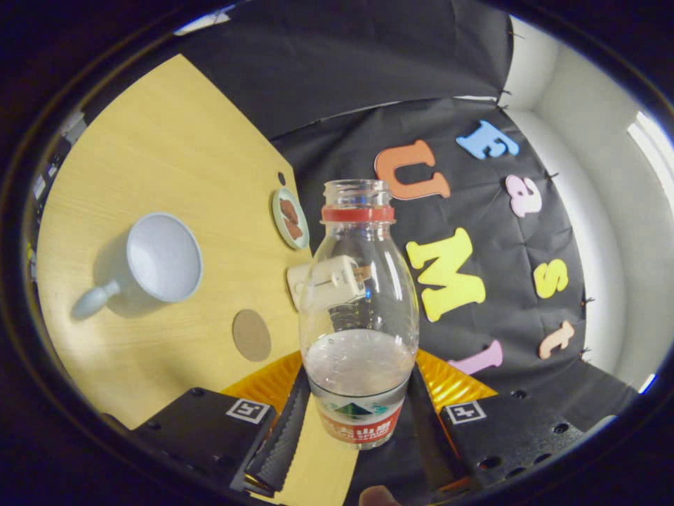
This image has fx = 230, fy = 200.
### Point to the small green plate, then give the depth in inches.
<289, 218>, 25.1 inches

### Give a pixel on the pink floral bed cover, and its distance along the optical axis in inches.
not found

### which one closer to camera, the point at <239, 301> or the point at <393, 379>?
the point at <393, 379>

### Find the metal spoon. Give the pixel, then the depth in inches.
metal spoon not found

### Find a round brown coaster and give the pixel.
<251, 335>

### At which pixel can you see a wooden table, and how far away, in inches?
<183, 162>, 12.6 inches

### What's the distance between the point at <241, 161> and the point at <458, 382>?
25.3 inches

